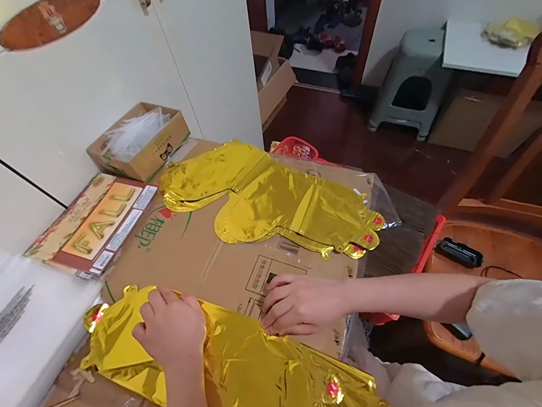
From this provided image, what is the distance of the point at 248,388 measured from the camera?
34.0 cm

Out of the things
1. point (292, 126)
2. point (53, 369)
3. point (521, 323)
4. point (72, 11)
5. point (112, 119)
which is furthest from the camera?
point (292, 126)

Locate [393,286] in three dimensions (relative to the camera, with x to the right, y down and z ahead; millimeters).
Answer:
(187, 127, 378)

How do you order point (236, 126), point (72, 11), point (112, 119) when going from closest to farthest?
point (72, 11) < point (112, 119) < point (236, 126)

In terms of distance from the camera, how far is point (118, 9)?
552 millimetres

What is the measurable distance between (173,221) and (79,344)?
0.238 meters

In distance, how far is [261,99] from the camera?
207.3 cm

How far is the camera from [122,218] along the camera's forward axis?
50.2 cm

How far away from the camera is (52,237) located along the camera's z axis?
48.6cm

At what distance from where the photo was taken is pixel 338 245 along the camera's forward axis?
17.45 inches

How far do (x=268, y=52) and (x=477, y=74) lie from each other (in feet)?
3.880

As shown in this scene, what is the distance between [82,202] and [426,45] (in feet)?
6.833

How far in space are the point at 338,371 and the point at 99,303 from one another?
1.271 feet

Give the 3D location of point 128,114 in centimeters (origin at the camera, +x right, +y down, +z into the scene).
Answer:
(-34.9, -21.8, 60.6)

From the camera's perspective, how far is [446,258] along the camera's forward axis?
78.9 cm

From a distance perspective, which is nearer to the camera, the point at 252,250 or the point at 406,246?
the point at 252,250

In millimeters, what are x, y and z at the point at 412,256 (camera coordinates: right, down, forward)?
(384, 143, 668)

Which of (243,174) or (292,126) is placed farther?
(292,126)

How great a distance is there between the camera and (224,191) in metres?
0.527

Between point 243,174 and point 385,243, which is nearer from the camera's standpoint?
point 243,174

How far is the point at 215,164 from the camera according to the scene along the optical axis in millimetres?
564

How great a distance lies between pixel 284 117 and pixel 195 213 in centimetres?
183.2

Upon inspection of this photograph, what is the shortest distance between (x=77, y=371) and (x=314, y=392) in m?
0.345
